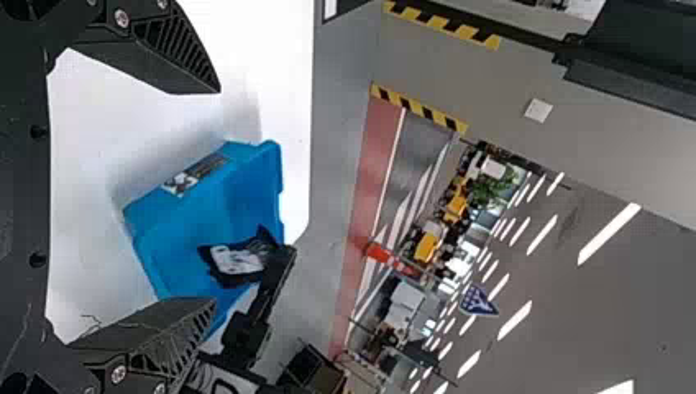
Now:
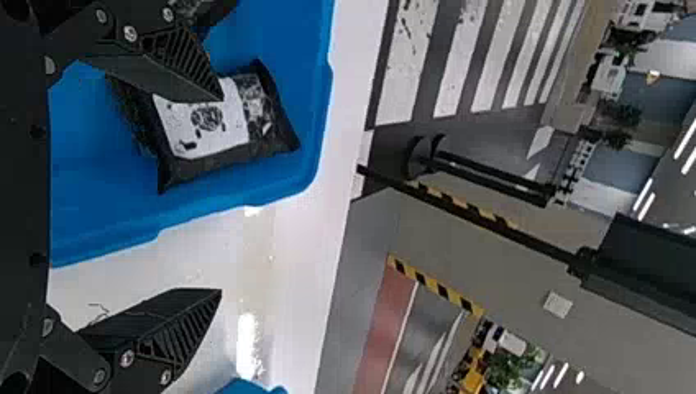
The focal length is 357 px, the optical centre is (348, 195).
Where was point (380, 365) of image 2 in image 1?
[372, 194]
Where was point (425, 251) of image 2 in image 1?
[409, 75]
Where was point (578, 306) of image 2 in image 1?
[557, 109]
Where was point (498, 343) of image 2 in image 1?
[480, 170]
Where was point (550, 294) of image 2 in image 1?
[532, 101]
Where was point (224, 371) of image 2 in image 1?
[215, 133]
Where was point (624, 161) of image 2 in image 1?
out of view
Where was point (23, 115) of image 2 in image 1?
on the gripper
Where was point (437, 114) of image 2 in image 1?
out of view
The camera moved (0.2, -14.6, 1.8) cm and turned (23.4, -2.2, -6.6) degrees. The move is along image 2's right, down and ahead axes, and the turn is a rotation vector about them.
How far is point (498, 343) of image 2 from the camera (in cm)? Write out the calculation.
Match in image 1: (480, 170)
Lens distortion: small
Without the rotation = (480, 170) rotated by (-23.4, 2.2, 6.6) degrees = (499, 339)
Shift in y = 339 − 343 = -4 px, too small to triangulate
Estimated depth ≈ 981.3 cm
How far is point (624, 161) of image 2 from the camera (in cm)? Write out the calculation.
Match in image 1: out of view, so can't triangulate
Estimated depth ≈ 1055.7 cm
